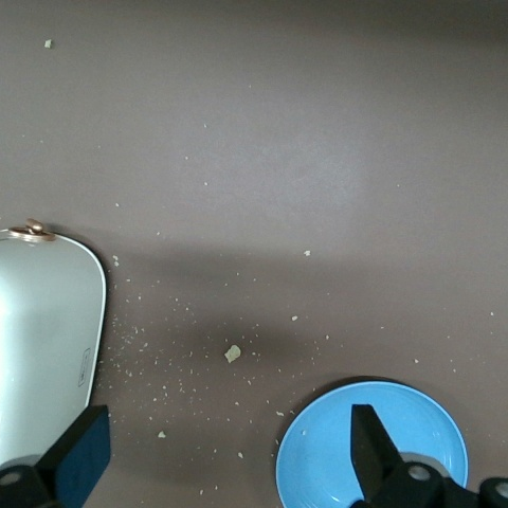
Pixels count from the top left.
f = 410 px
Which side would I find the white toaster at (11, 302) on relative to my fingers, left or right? left
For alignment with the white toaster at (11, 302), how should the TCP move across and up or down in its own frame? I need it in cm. left by 15.7 and up by 2.3
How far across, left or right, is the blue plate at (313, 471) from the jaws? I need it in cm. right by 7.1
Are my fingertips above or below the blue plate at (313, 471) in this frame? above
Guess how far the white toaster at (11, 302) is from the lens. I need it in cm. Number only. 27.5
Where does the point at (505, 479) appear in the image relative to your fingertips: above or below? below
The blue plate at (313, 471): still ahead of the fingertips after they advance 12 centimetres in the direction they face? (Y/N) Y
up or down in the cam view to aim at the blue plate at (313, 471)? down
